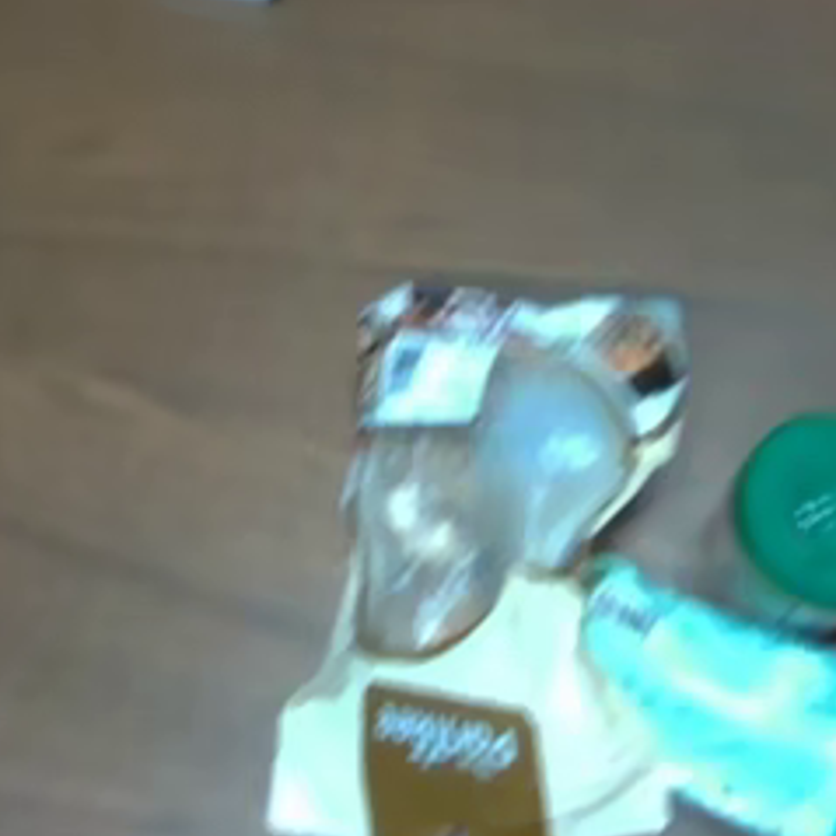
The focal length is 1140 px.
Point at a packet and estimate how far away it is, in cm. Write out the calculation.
Location: (757, 701)
Edges: (690, 802), (764, 631)
Span in pixels = sqrt((764 - 690)^2 + (802 - 631)^2) = 186 px
Real span ≈ 6.7 cm
Distance = focal length * real span / span in pixels = 1140 * 6.7 / 186 = 41.1 cm
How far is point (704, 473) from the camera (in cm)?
47.3
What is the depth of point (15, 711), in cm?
47.7
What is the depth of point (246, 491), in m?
0.500
